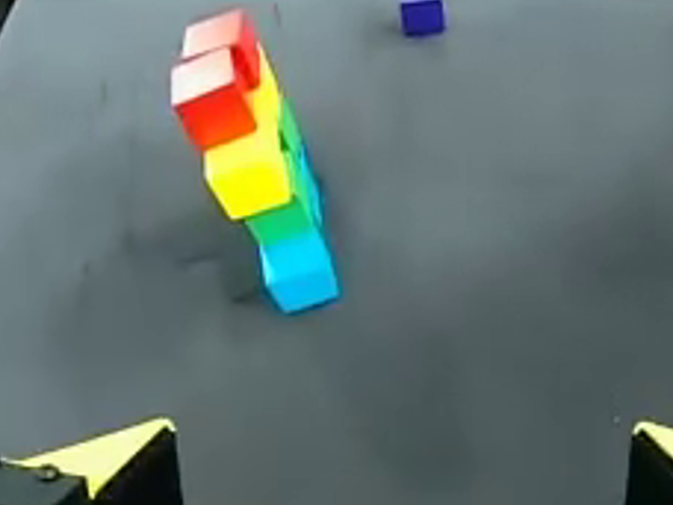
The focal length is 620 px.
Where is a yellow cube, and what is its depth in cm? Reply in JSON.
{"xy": [249, 178], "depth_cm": 26.7}
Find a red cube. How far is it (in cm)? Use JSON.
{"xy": [205, 87], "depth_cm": 25.6}
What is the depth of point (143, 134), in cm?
43.6
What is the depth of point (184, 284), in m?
0.343
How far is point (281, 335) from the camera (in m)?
0.312
